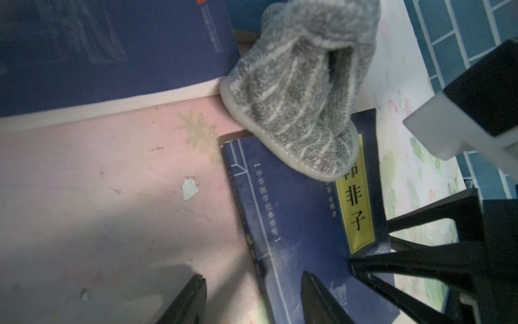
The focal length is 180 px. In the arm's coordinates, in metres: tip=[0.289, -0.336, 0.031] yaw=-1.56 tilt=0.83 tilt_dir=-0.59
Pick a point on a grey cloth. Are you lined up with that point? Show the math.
Grey cloth: at (297, 97)
Where the gripper would land, going straight down: (240, 268)
Offset right in the picture ≈ 0.013 m
Offset up in the picture ≈ 0.086 m
Picture right, in the arm's axes = (cos(yaw), sin(yaw)) = (cos(-1.56), sin(-1.56)) = (0.011, -1.000)
Picture up, in the arm's axes = (-sin(yaw), cos(yaw)) = (1.000, 0.011)
Move = offset right × picture right + offset up × picture up = 0.013 × (0.011, -1.000) + 0.086 × (1.000, 0.011) = (0.086, -0.012) m
Goal = tip + move = (0.289, -0.336) + (0.086, -0.012) = (0.375, -0.348) m
Length of the move = √(0.086² + (-0.012)²) = 0.087 m
Lined up (within 0.02 m)? 0.087 ≥ 0.02, so no
